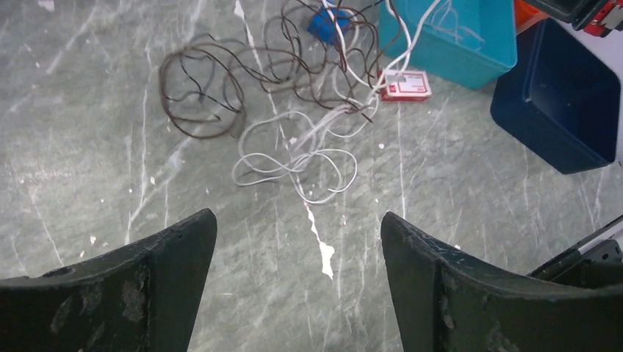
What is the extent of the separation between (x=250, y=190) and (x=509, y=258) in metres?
0.36

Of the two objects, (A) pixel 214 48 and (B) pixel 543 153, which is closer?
(A) pixel 214 48

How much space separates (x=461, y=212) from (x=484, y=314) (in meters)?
0.38

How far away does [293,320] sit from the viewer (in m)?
0.31

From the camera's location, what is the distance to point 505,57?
436 mm

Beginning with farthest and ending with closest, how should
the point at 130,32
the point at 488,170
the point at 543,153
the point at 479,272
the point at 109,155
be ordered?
1. the point at 543,153
2. the point at 488,170
3. the point at 130,32
4. the point at 109,155
5. the point at 479,272

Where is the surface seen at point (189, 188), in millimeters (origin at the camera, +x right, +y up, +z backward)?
(-114, -10, -298)

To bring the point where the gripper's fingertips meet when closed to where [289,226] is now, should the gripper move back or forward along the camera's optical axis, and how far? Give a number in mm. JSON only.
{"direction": "forward", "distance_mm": 175}

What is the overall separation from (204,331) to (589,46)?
0.81 m

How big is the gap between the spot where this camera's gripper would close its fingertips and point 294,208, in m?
0.18

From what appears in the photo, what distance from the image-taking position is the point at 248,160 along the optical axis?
12.79 inches

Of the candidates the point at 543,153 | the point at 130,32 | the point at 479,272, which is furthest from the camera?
the point at 543,153

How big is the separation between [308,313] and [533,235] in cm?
35.2

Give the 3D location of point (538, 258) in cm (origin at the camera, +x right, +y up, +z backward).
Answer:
(32.0, -11.3, -44.0)

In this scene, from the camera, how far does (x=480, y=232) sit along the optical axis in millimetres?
413

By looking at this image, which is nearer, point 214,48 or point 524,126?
point 214,48

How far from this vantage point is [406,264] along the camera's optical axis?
0.11m

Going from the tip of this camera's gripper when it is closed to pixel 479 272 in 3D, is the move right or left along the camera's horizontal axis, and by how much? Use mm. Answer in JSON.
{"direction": "right", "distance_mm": 47}

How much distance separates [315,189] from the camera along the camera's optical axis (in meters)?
0.34

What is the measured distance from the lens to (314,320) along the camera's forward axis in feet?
1.03

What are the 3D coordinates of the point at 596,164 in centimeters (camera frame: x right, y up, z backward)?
(41.1, 1.9, -45.1)

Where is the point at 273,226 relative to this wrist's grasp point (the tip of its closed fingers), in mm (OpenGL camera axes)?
(-31, -31, -170)

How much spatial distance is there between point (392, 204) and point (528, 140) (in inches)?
10.41

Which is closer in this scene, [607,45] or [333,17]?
[333,17]

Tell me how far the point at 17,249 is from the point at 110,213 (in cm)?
6.6

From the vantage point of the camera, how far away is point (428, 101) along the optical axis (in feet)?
1.42

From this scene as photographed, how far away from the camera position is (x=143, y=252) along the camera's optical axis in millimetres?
91
